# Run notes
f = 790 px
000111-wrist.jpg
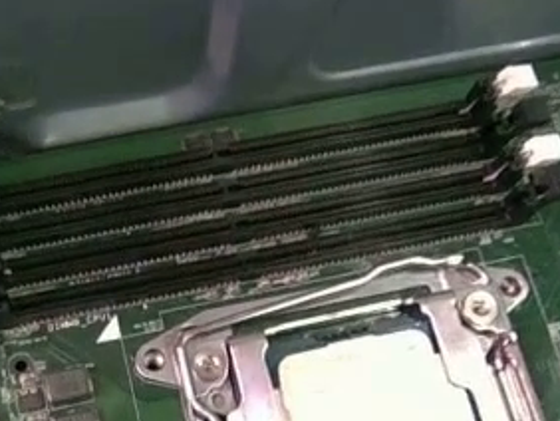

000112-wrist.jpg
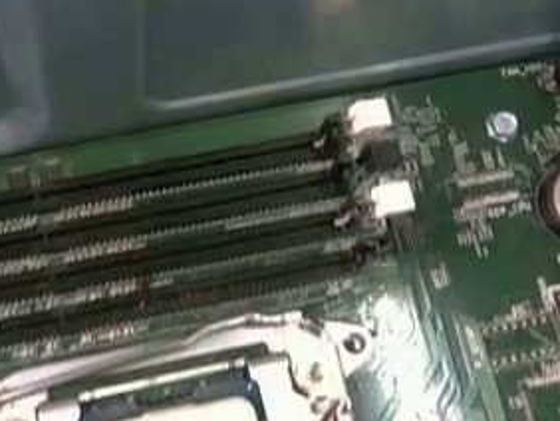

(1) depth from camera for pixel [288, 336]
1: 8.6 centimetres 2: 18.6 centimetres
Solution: 2
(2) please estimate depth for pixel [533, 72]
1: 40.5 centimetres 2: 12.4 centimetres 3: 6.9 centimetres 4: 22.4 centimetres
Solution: 4
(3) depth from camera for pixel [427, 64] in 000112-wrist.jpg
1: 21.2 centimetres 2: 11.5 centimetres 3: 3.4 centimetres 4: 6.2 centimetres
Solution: 1
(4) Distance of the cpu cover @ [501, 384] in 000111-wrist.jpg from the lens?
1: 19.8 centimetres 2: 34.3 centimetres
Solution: 1
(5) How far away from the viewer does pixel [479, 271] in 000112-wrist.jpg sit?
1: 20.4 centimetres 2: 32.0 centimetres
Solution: 1
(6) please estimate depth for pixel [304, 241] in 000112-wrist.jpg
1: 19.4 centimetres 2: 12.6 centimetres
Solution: 1
